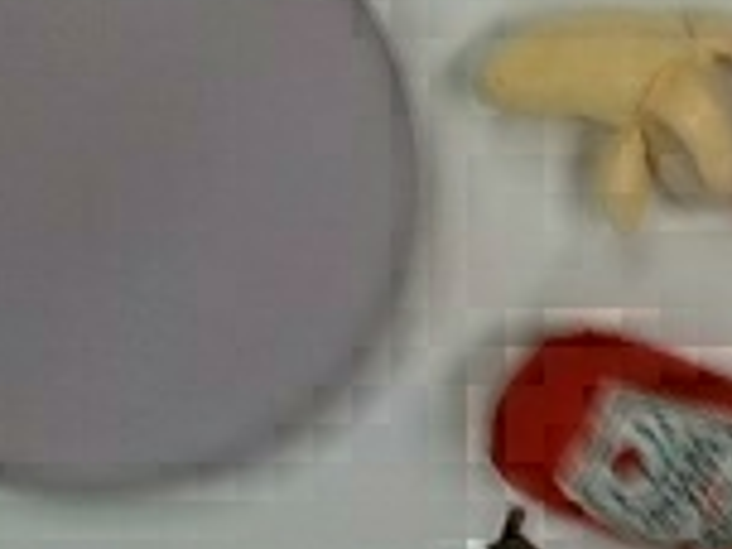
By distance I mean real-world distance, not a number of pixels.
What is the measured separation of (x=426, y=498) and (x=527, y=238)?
0.340 feet

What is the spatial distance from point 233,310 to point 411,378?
71 mm

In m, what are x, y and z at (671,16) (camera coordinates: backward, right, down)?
(-0.533, 0.110, -0.093)

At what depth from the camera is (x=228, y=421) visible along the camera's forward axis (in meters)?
0.54

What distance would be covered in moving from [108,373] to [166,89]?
0.338 ft

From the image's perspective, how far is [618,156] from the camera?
543mm

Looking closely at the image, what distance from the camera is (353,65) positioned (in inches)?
20.70

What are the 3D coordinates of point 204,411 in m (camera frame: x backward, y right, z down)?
(-0.539, -0.058, 0.050)

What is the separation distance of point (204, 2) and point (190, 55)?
0.02 metres

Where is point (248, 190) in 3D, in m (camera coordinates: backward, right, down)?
(-0.523, -0.041, -0.029)

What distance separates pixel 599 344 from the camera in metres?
0.53

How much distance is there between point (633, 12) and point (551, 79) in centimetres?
4.0

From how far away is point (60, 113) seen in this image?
0.51 metres

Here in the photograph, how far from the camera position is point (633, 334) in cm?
54.1

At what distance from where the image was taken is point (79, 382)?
1.755 feet

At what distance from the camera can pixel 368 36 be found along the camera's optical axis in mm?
528

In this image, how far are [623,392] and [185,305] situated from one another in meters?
0.16

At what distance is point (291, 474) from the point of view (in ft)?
1.80
